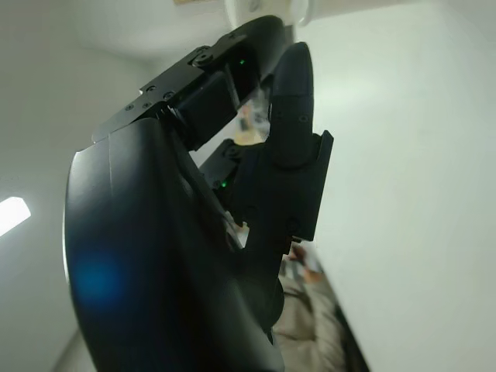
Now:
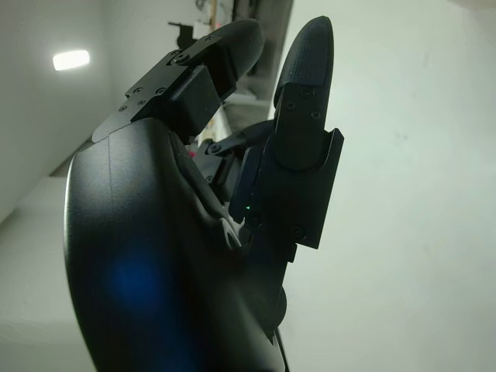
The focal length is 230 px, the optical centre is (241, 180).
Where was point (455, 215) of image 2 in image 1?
[490, 202]
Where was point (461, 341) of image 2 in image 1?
out of view
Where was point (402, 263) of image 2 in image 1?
[459, 264]
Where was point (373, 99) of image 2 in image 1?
[377, 100]
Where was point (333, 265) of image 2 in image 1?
[397, 277]
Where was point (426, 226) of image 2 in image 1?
[468, 219]
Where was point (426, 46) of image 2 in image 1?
[405, 39]
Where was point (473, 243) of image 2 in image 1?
out of view
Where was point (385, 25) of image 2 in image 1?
[365, 31]
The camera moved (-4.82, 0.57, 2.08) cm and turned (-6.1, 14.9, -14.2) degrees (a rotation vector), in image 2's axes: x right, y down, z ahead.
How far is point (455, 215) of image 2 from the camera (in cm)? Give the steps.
In image 1: (490, 202)
Lens distortion: too large to triangulate
Estimated depth ≈ 18.6 cm
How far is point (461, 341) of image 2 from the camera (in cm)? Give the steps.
In image 1: out of view, so can't triangulate
Estimated depth ≈ 17.6 cm
